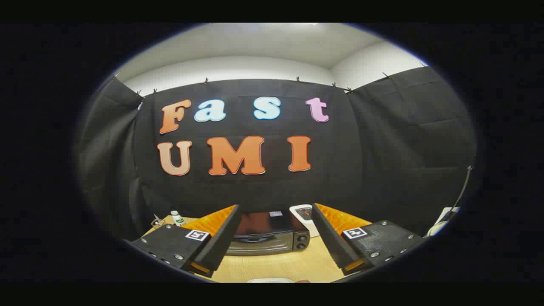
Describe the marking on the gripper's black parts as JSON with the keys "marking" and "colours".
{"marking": "square printed tags", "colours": ["black", "white"]}
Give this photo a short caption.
Gripper facing a tabletop workspace
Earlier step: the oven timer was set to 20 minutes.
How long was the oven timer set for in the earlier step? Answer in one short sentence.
The timer was set for 20 minutes.
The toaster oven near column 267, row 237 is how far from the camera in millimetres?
438 mm
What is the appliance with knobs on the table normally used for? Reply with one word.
Cooking
